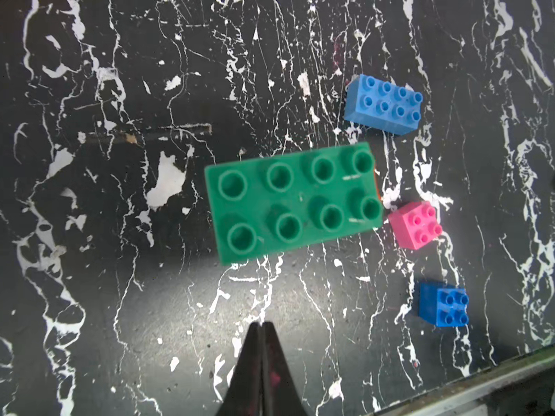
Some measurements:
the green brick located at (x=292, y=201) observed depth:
8.2 cm.
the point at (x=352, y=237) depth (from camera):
22.0 cm.
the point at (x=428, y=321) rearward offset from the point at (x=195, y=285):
4.8 cm.
